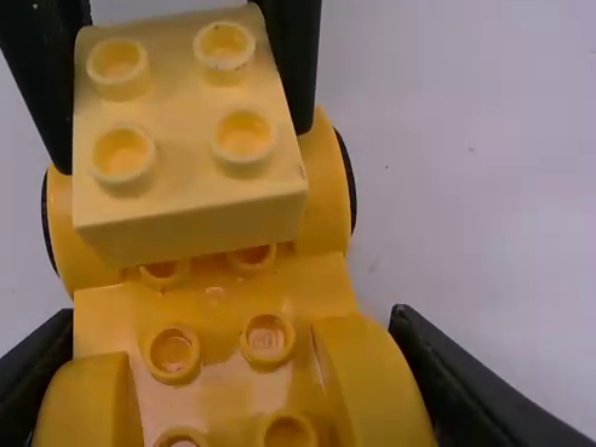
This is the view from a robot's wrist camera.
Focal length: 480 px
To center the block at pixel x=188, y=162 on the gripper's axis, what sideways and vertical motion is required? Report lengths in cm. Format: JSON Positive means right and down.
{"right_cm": -0.7, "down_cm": -4.3}

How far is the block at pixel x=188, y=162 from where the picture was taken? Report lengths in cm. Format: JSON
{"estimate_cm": 6.9}

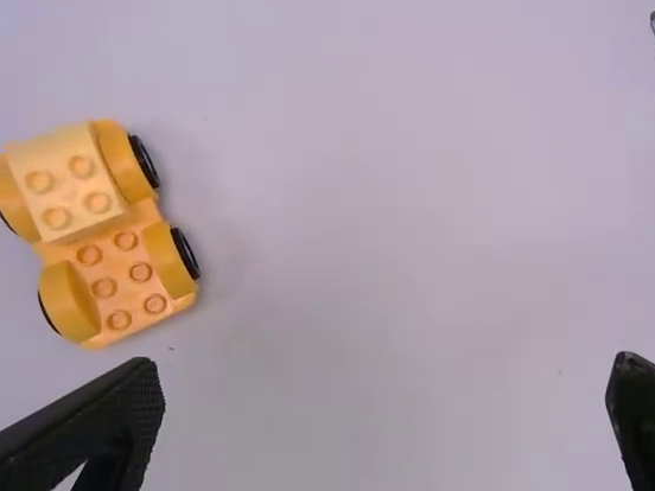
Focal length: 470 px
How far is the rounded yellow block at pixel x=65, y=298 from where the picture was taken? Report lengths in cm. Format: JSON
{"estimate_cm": 18.8}

